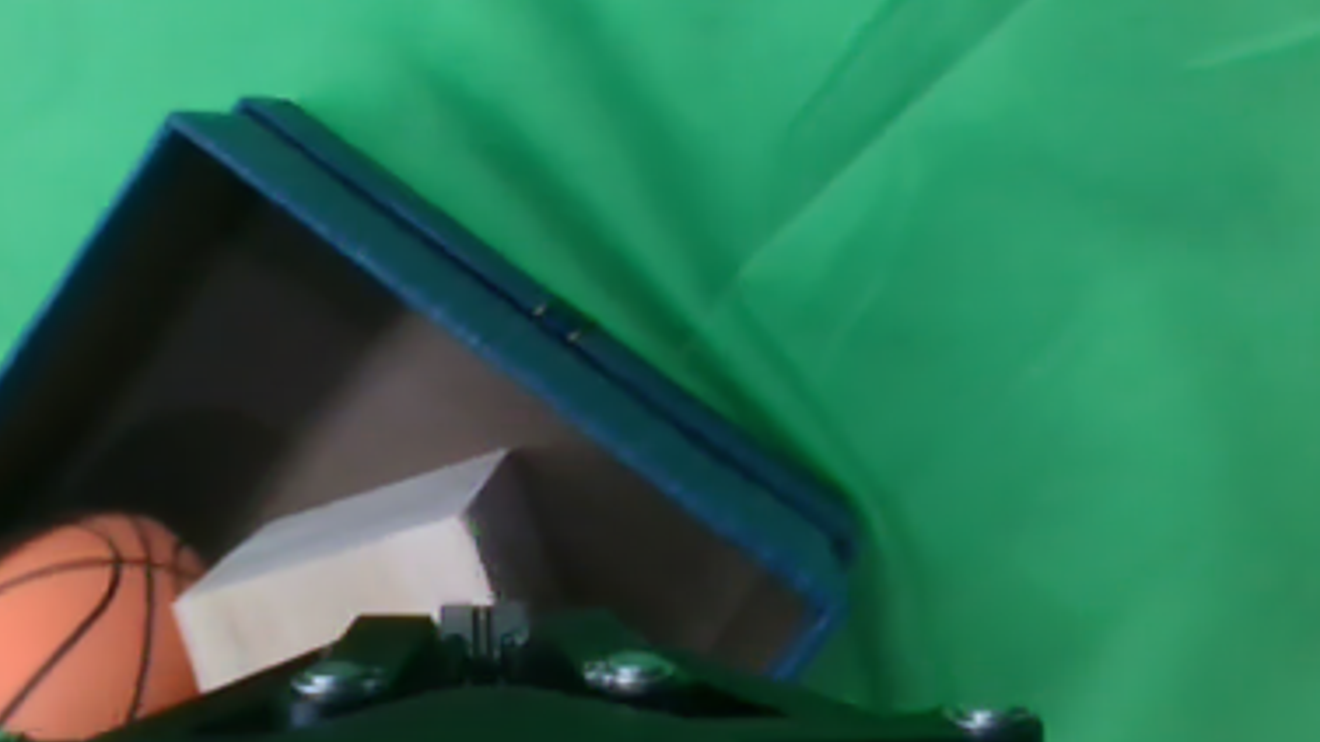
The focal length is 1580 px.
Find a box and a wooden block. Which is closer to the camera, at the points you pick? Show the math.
Box: at (285, 351), depth ≈ 35.0 cm
Wooden block: at (411, 547), depth ≈ 28.5 cm
Depths: 28.5 < 35.0
Closer to the camera: wooden block
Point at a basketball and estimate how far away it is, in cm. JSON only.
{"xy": [54, 663], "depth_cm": 29.8}
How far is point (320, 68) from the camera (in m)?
0.350
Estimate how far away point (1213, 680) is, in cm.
32.9
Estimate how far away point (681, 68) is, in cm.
33.9
